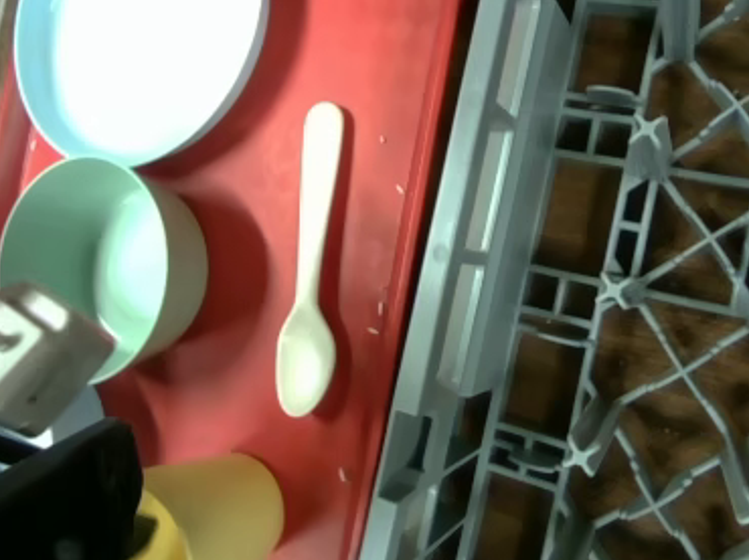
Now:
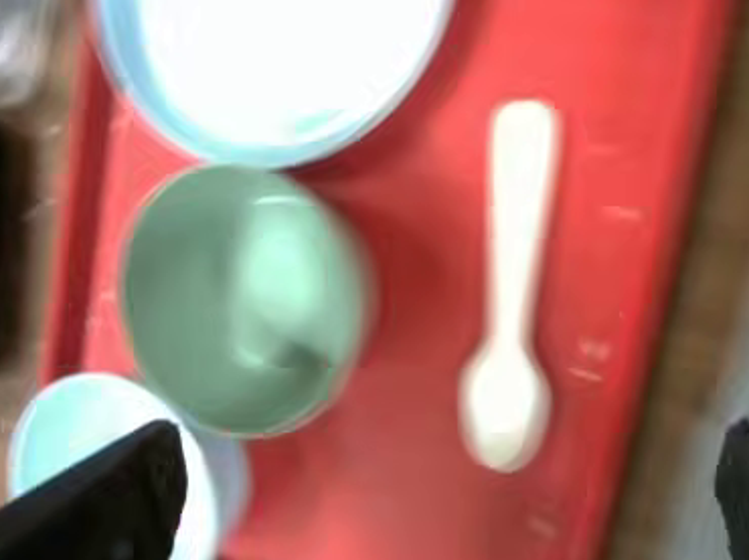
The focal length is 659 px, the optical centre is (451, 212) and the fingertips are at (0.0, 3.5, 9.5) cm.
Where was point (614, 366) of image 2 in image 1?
[388, 321]
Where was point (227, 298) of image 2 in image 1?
[93, 280]
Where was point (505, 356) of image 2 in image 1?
[303, 316]
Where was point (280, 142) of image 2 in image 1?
[143, 149]
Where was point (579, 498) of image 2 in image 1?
[366, 442]
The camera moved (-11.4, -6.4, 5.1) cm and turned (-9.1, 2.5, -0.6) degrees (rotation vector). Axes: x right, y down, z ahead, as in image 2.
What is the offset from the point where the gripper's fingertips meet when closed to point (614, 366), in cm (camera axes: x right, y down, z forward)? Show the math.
Match in image 1: (388, 321)
Lens distortion: small
With the camera's turn undone = (388, 321) rotated by (9.1, -2.5, 0.6) degrees = (359, 215)
Parallax in x = 359 - 614 = -255 px
Pixels from centre = 359 - 451 = -92 px
Depth = (focal length * move right - pixels from centre * move ahead) / parallax = (659 * (-11.4) - (-92) * 5.1) / (-255) = (-7512.6 - (-469.2)) / (-255) = -7043.4 / (-255) = 27.6 cm
Right of the camera = (x - centre x) * depth / focal length = (614 - 451) * 27.6 / 659 = 6.8 cm
Down from the camera = (y - centre y) * depth / focal length = (366 - 212) * 27.6 / 659 = 6.4 cm
From the fingertips = (right, down, depth) - fingertips = (6.8, 6.4, 27.6) - (0.0, 3.5, 9.5) = (6.8, 2.9, 18.1) cm
Is that point where the fingertips would close? no
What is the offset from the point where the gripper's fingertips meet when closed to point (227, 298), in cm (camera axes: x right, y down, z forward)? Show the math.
Match in image 1: (93, 280)
Lens distortion: small
With the camera's turn undone = (93, 280) rotated by (9.1, -2.5, 0.6) degrees = (56, 171)
Parallax in x = 56 - 227 = -171 px
Pixels from centre = 56 - 451 = -395 px
Depth = (focal length * move right - pixels from centre * move ahead) / parallax = (659 * (-11.4) - (-395) * 5.1) / (-171) = (-7512.6 - (-2014.5)) / (-171) = -5498.1 / (-171) = 32.2 cm
Right of the camera = (x - centre x) * depth / focal length = (227 - 451) * 32.2 / 659 = -10.9 cm
Down from the camera = (y - centre y) * depth / focal length = (298 - 212) * 32.2 / 659 = 4.2 cm
From the fingertips = (right, down, depth) - fingertips = (-10.9, 4.2, 32.2) - (0.0, 3.5, 9.5) = (-10.9, 0.7, 22.7) cm
Is that point where the fingertips would close? no
